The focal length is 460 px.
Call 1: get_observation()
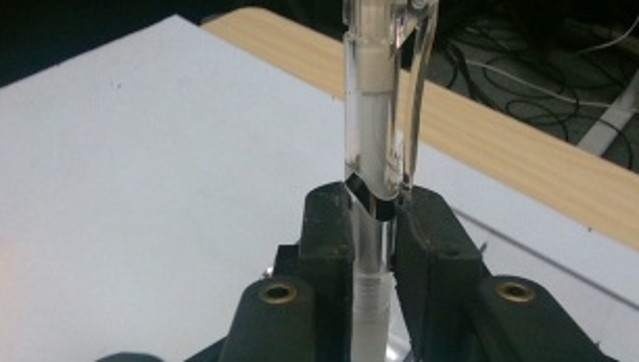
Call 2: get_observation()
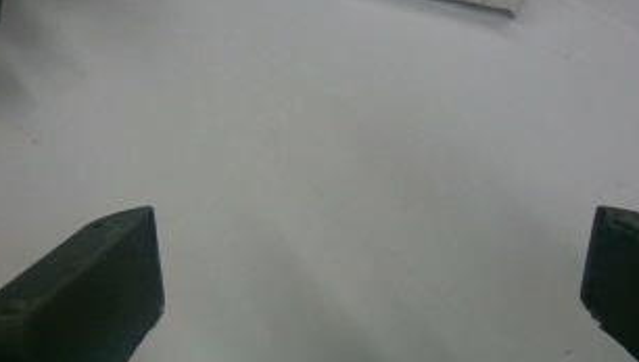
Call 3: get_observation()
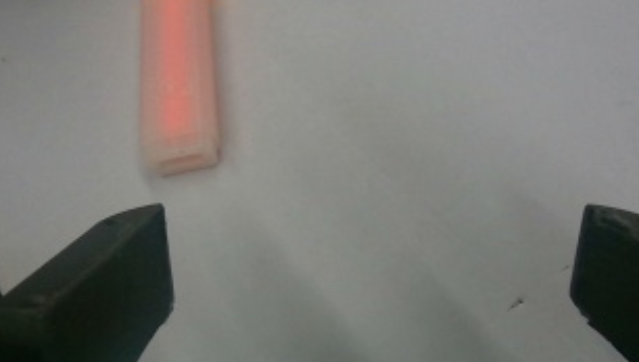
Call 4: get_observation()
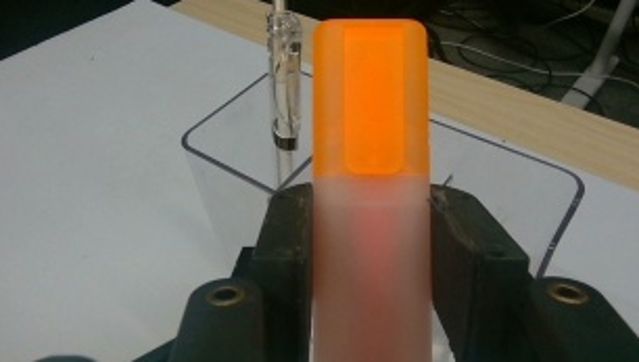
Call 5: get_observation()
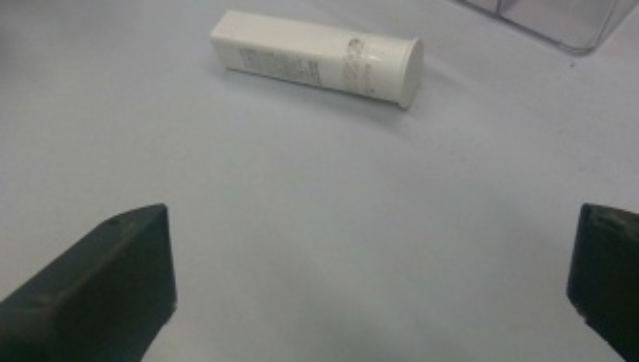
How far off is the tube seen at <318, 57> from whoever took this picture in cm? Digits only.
18.1
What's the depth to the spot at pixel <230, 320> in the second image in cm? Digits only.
15.4
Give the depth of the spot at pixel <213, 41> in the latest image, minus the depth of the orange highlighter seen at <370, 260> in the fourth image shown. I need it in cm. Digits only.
11.6
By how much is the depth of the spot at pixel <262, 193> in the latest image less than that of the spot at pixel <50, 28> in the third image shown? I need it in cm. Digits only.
3.1
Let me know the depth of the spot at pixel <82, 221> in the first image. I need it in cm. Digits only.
26.9
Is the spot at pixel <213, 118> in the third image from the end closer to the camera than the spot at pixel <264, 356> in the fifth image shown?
no
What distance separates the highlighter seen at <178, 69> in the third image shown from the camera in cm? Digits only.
16.7
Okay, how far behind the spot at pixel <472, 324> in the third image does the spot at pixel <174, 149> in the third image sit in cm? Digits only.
3.2
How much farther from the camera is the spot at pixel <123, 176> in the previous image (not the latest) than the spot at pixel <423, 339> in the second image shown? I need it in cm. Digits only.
16.0
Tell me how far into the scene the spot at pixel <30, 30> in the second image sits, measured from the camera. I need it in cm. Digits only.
25.9
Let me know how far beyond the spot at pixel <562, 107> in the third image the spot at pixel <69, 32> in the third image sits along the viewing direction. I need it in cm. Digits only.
4.7
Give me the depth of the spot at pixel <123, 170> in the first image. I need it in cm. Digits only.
29.8
